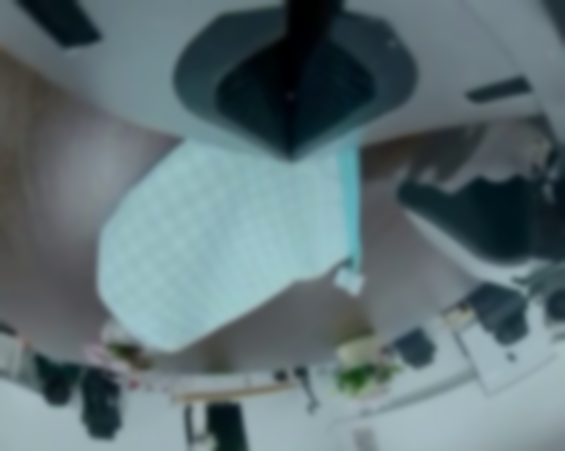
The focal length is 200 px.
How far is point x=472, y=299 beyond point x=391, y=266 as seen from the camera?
~1129 mm
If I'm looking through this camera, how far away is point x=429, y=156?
~146 mm
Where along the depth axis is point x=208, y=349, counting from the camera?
~319 mm
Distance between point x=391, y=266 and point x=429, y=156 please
~161 mm
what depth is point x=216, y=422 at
~1037 mm
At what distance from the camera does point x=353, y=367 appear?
~415 mm
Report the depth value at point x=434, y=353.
~2033 mm
